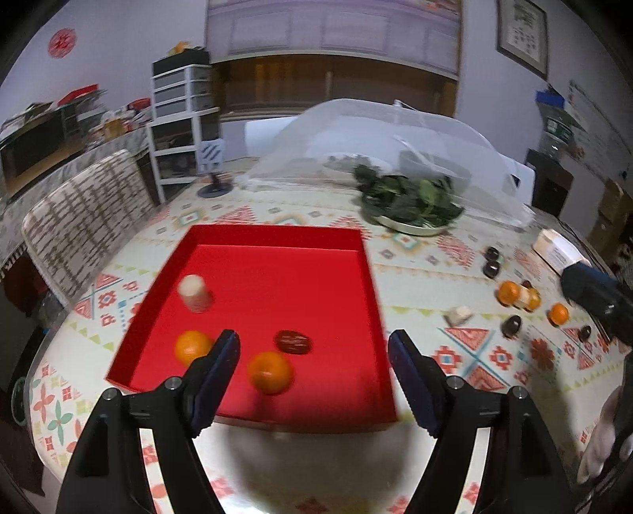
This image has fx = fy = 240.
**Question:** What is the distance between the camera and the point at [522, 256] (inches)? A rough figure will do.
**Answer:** Around 14 inches.

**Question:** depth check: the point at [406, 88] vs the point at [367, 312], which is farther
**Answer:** I think the point at [406, 88].

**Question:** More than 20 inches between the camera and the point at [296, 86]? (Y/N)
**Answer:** Y

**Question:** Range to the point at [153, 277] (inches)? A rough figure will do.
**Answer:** 11 inches from the camera.

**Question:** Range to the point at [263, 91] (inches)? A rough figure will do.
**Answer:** I'd say 50 inches.

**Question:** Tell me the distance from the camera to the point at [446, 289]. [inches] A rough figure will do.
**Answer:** I'd estimate 11 inches.

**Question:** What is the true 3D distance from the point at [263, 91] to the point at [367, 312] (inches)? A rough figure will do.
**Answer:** My estimate is 65 inches.

